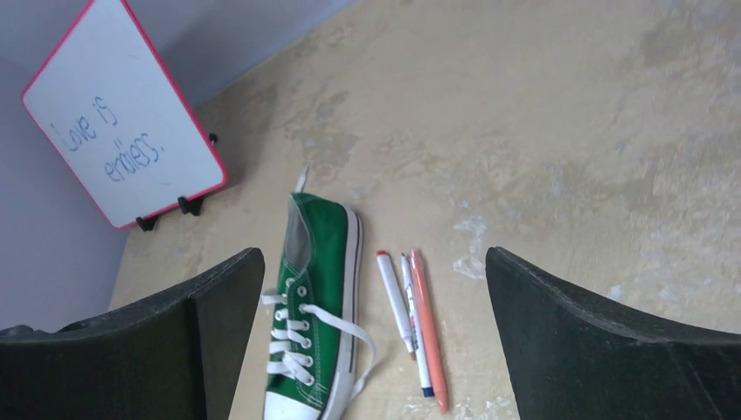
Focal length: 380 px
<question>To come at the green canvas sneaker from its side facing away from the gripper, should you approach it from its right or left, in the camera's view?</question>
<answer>left</answer>
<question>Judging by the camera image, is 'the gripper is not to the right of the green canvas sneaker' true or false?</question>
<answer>false</answer>
